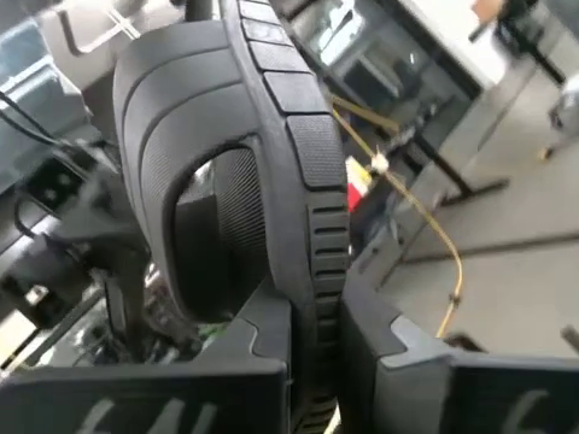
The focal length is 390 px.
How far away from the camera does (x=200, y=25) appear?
0.107 m

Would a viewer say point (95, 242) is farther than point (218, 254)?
Yes

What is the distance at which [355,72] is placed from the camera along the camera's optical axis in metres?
4.906

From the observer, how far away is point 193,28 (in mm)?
107

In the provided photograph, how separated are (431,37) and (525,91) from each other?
4.394 feet

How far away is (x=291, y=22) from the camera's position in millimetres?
4744

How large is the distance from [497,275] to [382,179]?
102.2 cm

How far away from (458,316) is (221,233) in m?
2.632

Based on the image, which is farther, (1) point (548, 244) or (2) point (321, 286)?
(1) point (548, 244)

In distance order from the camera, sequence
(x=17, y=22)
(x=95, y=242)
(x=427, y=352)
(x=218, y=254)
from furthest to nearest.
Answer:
(x=17, y=22) → (x=95, y=242) → (x=218, y=254) → (x=427, y=352)

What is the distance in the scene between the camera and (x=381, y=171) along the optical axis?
298.1cm

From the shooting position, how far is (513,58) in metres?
5.346

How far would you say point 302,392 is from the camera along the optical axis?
3.59 inches

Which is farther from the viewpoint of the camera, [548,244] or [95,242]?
[548,244]

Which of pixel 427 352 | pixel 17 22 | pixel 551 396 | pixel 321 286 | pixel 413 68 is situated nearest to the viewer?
pixel 551 396

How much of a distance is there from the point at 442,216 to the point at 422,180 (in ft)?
2.735

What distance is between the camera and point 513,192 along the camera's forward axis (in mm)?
3118

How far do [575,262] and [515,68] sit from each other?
4.334 meters

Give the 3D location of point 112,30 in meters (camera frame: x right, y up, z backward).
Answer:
(-1.633, 1.719, -3.528)

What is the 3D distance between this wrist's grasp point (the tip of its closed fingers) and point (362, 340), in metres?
0.038

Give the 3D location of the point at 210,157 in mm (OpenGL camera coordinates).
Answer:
(-19, 15, -95)

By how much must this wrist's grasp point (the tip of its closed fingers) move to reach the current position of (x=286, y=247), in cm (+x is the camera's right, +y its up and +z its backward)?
(-0.7, 1.2, 2.3)

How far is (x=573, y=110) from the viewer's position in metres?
3.378

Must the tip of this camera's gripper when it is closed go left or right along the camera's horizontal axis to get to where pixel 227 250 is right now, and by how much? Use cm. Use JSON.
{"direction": "left", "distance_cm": 3.0}

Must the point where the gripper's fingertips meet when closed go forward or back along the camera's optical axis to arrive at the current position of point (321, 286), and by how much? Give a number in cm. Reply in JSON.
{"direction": "back", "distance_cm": 2.2}

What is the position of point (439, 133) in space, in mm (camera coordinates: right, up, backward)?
(1920, 1074, -5096)

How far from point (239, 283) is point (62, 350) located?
3930mm
